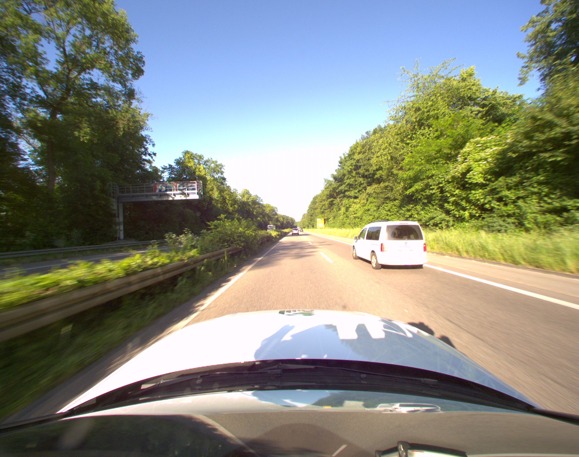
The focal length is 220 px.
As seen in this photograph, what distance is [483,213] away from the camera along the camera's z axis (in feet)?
44.5

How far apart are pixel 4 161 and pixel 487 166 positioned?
1303 inches

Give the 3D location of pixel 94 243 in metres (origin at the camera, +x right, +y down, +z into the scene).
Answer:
(-18.99, 1.55, 20.63)

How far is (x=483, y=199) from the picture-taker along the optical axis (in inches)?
524

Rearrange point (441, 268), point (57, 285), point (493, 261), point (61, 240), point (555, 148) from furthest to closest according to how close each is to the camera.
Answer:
point (61, 240)
point (555, 148)
point (493, 261)
point (441, 268)
point (57, 285)

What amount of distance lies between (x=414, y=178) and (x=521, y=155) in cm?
799

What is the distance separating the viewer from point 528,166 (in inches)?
423

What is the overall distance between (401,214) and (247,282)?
2238cm

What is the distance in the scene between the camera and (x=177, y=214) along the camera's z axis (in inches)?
1273

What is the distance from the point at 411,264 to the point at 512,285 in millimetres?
2343

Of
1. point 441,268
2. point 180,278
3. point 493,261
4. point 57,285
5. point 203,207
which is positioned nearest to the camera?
point 57,285

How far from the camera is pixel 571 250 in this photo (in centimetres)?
692

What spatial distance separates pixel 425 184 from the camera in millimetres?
17643

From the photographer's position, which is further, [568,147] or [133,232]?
[133,232]

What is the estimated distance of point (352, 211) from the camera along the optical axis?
44.4 meters

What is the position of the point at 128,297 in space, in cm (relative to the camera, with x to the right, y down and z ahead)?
(-289, 122, 379)

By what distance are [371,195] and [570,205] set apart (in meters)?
29.0

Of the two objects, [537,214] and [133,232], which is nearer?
[537,214]

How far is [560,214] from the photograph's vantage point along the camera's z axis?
9841 millimetres

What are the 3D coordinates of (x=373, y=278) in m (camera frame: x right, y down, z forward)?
(2.38, 1.51, 6.45)

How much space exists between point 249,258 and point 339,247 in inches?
348

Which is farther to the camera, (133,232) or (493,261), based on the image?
(133,232)

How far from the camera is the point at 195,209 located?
44.2m
